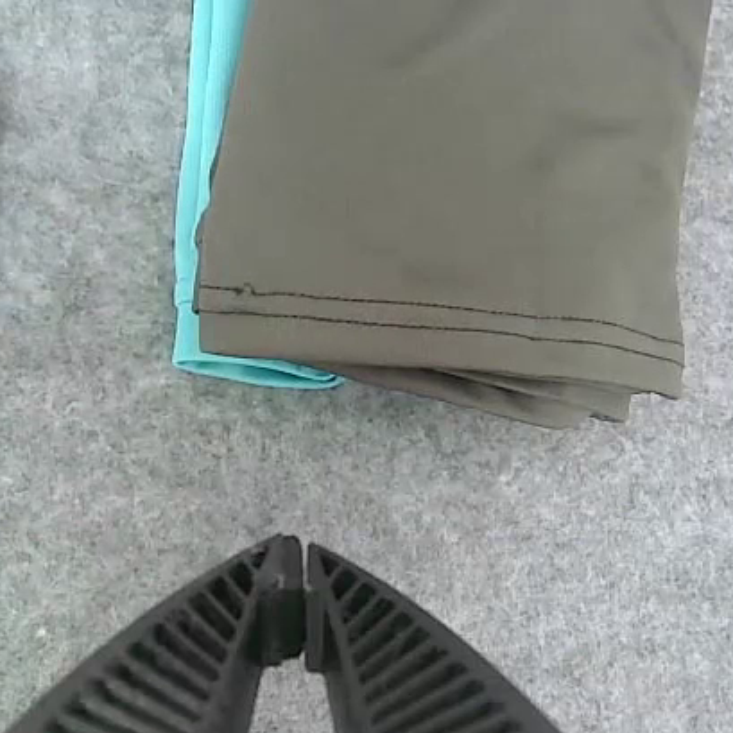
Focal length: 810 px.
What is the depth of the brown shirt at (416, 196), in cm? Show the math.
Physical size ~ 16.1 cm
Edges: (180, 178), (680, 218)
Size in the image = sqrt((680 - 180)**2 + (218 - 178)**2) = 502 px
Depth = focal length * physical size / size in the image = 810 * 16.1 / 502 = 26.0 cm
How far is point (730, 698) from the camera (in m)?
0.298
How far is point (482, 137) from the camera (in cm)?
24.4
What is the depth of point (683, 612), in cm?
29.6
